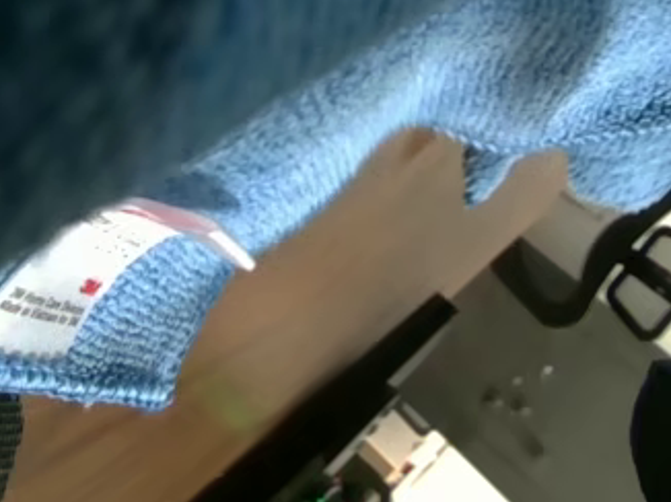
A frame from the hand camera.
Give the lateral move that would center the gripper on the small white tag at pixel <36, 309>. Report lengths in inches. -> Left by 1.4 inches.
